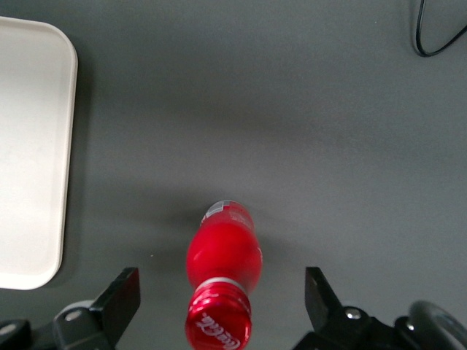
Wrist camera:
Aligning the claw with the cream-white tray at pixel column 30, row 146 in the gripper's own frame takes 20 centimeters to the left and 7 centimeters up.
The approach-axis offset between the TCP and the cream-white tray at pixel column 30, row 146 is 13 centimeters.
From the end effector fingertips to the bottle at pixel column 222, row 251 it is 1 centimeter.
